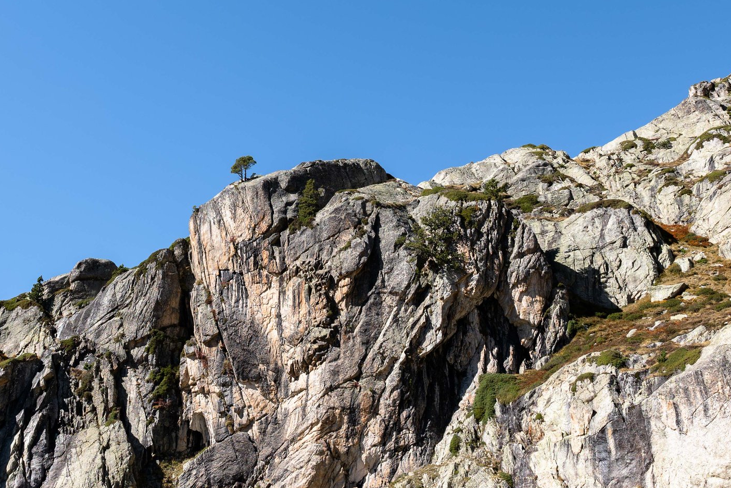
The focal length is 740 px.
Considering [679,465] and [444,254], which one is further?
[444,254]

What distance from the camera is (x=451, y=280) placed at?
60.4m

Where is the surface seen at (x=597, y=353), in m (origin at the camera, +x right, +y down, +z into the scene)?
(15.83, 7.47, 54.28)

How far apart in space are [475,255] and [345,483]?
67.1 feet

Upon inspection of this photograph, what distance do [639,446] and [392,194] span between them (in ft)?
112

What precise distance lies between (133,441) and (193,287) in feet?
49.2

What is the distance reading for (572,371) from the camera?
51.9 meters

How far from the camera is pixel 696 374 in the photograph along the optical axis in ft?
147

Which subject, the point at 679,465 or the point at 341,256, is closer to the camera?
the point at 679,465

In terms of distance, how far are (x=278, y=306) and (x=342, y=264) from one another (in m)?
6.64

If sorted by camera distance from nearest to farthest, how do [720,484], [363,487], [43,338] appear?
[720,484] → [363,487] → [43,338]

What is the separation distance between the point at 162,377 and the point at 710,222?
185 feet

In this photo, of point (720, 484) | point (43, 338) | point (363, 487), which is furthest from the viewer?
point (43, 338)

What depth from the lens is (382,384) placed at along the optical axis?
2300 inches

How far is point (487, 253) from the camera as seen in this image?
62.2 meters

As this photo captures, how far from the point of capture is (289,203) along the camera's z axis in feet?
224

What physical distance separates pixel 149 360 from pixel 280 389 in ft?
43.0

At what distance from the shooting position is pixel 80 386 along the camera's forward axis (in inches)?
2472

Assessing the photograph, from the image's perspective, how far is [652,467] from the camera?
146ft

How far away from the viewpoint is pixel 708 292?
63.2 meters

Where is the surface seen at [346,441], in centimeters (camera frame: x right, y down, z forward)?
(-160, 1481, 5720)

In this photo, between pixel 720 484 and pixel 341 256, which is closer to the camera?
pixel 720 484

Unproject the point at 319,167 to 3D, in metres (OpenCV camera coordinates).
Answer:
(-4.66, -7.59, 73.06)
